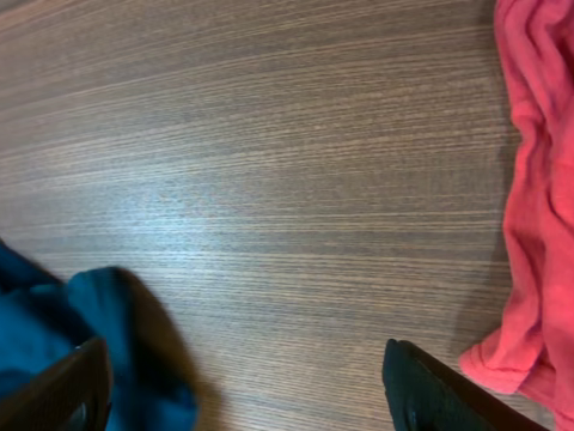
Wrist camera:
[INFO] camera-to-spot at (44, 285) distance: 12.1 inches
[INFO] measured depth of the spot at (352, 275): 9.2 inches
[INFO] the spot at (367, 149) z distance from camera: 9.1 inches
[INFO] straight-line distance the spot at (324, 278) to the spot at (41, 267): 9.9 inches
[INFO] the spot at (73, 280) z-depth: 11.3 inches
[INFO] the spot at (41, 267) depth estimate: 12.6 inches
